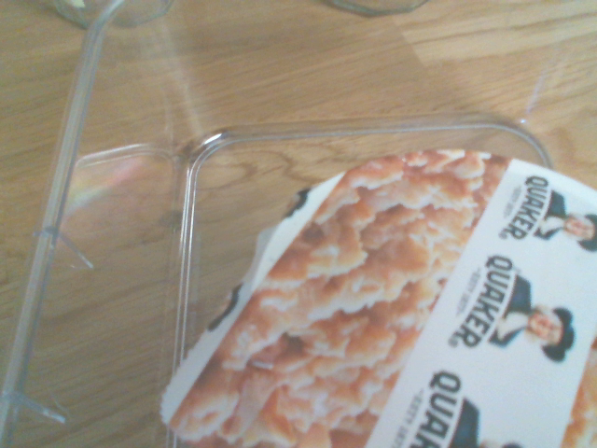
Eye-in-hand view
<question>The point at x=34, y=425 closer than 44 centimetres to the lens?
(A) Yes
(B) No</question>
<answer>(A)</answer>
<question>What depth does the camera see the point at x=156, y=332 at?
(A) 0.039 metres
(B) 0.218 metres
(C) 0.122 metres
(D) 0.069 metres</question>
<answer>(B)</answer>
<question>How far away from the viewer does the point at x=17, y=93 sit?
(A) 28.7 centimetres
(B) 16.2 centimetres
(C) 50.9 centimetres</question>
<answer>(A)</answer>
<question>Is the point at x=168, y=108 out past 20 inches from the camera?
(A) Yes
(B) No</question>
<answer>(B)</answer>
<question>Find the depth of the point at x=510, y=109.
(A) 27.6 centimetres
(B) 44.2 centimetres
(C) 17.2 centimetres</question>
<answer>(A)</answer>
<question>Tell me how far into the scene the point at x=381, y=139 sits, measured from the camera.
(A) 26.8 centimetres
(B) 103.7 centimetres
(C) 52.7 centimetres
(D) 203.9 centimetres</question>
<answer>(A)</answer>
